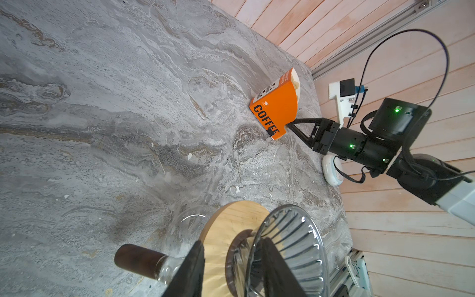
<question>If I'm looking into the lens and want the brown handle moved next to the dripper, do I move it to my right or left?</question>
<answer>left</answer>
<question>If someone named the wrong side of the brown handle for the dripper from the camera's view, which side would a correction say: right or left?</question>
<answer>right</answer>
